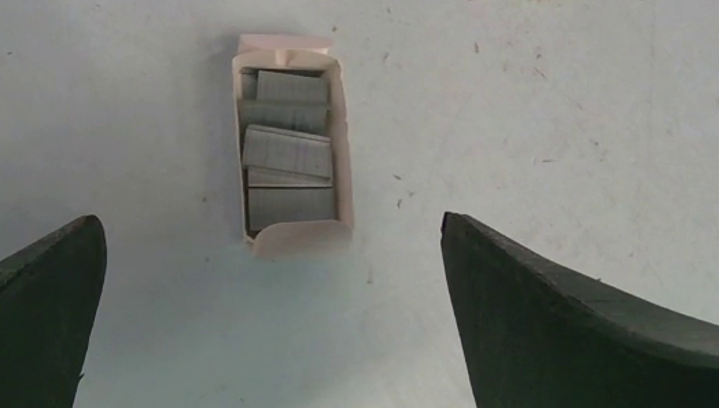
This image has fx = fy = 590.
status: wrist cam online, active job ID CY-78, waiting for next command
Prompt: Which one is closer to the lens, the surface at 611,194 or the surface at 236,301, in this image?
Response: The surface at 236,301

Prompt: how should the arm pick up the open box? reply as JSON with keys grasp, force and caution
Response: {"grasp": "pinch across the two long sides", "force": "light", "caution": "keep it level so the contents don't spill out"}

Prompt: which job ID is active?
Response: The active job ID is CY-78.

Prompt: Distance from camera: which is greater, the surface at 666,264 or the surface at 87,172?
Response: The surface at 666,264

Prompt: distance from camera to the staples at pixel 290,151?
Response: Approx. 17.7 cm

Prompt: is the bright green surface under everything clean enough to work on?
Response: The surface is whitish-grey rather than bright green, and it has small specks and marks on it.

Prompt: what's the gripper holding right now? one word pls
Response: Nothing

